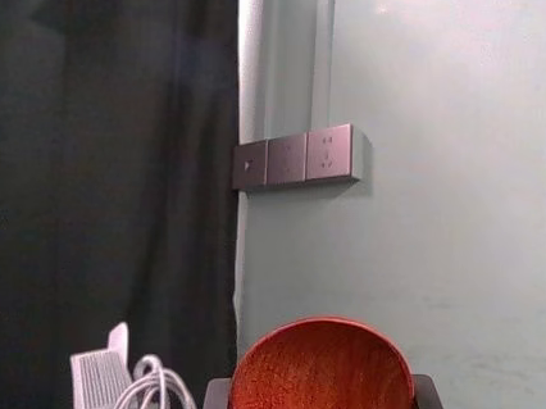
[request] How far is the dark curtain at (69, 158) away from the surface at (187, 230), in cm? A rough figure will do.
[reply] 23 cm
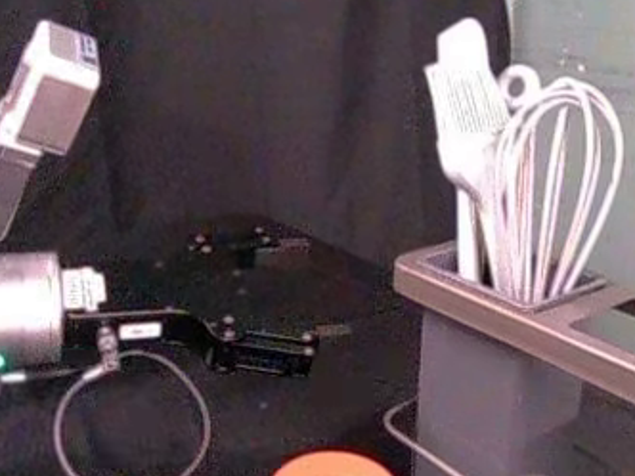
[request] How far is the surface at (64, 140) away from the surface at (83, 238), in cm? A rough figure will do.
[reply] 53 cm
